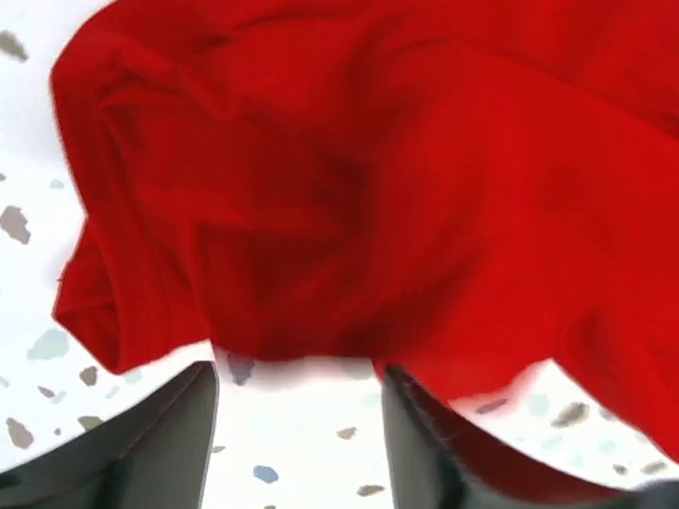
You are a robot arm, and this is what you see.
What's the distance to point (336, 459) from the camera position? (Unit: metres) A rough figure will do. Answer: 0.28
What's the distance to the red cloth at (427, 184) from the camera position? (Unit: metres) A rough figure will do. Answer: 0.20
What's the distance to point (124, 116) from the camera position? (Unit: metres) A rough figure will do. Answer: 0.20
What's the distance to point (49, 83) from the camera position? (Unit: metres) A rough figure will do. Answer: 0.19
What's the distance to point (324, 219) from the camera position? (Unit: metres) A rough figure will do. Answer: 0.22
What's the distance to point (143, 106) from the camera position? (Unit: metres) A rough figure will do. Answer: 0.20
